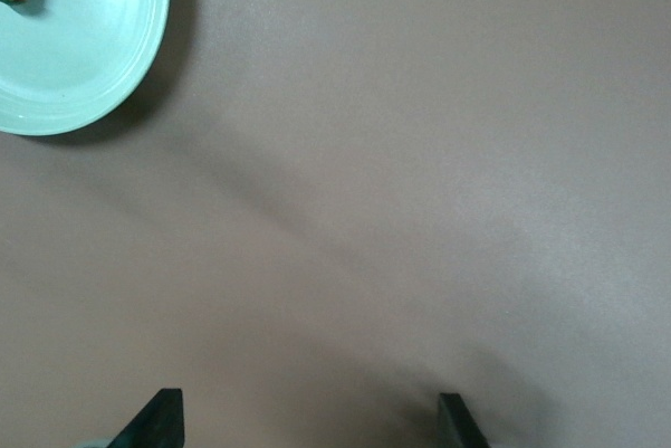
Q1. What's the camera's distance to the plate at (84, 64)? Measure in cm. Digits only.
A1. 28.9

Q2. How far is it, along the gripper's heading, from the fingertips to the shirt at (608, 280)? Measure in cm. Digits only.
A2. Not visible

